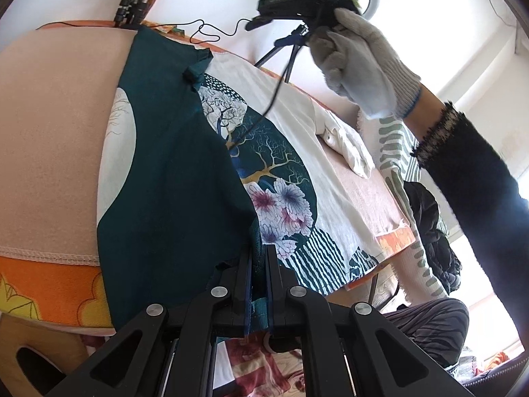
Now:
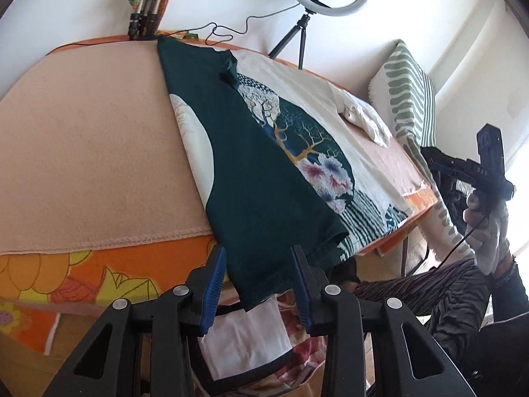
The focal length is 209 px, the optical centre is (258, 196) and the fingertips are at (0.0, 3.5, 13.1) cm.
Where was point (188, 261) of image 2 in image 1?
[71, 292]
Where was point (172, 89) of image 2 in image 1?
[123, 81]
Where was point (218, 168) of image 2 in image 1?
[130, 182]
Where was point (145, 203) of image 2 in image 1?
[43, 212]
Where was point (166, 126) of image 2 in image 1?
[98, 122]
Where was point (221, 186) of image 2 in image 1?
[123, 206]
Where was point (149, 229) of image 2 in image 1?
[41, 245]
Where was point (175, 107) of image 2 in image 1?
[114, 102]
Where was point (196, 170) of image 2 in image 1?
[100, 181]
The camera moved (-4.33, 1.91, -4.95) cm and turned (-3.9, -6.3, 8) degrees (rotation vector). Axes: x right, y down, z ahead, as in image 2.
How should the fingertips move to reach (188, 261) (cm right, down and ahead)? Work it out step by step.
Match in image 1: (71, 292)
Lens distortion: too large to triangulate
Estimated depth ≈ 14.0 cm
Right of the camera ≈ -5.0 cm
Down from the camera ≈ 4.7 cm
From the fingertips = (right, down, depth) - fingertips = (-5.0, 4.7, 14.0) - (0.0, 3.5, 13.1) = (-5.0, 1.2, 0.9) cm
Would closing now pinch that exact spot? no
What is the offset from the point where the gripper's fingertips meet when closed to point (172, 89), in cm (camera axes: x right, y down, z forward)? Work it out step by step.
Match in image 1: (123, 81)
Lens distortion: too large to triangulate
Estimated depth ≈ 24.1 cm
Right of the camera ≈ -11.7 cm
Down from the camera ≈ -14.6 cm
From the fingertips = (right, down, depth) - fingertips = (-11.7, -14.6, 24.1) - (0.0, 3.5, 13.1) = (-11.7, -18.1, 11.0) cm
Would closing now pinch that exact spot? no
